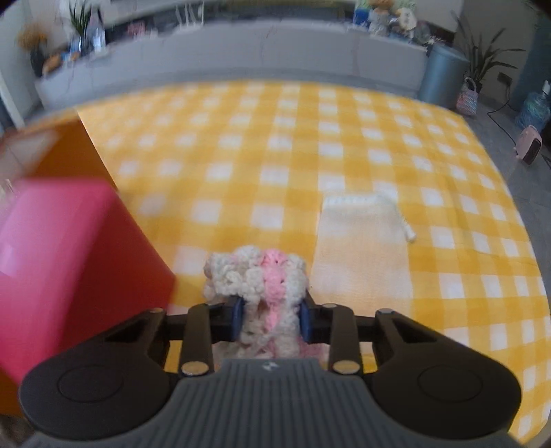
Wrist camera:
What's the depth of the surface at x=399, y=123 in this frame? Write numbers in words.
thirty-four centimetres
Looking at this photo, is the surface at x=162, y=152 or the surface at x=197, y=41 farther from where the picture was taken?
the surface at x=197, y=41
is the surface at x=268, y=75 more distant from the lens than the surface at x=344, y=250
yes
